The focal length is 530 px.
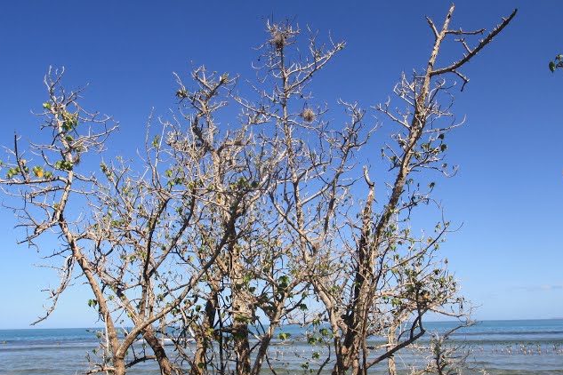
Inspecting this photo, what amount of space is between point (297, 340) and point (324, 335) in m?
0.54

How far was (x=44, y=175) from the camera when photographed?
20.6ft

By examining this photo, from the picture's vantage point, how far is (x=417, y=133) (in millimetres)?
7043

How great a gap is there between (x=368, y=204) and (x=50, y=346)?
75.5 metres

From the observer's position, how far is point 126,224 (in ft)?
23.8

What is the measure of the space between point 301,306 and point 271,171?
1.85 metres

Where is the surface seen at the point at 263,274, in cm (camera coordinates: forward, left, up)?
(708, 24, -118)

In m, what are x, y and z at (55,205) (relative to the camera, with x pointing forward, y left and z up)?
(6.54, 2.83, -0.23)

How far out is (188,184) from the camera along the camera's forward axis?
659 cm

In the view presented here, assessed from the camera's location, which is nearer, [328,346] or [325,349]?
[328,346]

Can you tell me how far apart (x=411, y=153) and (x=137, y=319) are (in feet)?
13.8

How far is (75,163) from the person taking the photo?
22.1ft

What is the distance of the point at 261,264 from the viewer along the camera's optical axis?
24.2ft

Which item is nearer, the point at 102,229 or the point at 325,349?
the point at 102,229

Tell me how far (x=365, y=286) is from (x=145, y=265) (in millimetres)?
2860

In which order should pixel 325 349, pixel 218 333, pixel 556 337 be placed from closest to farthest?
pixel 218 333 < pixel 325 349 < pixel 556 337

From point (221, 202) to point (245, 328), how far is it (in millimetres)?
1767

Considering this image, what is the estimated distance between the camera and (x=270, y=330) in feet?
22.1

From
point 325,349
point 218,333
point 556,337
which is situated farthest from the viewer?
point 556,337

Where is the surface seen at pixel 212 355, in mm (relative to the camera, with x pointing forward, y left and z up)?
(7613, 1022, -2469)

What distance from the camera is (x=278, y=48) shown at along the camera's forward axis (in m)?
7.82

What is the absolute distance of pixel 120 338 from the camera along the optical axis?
1285 centimetres
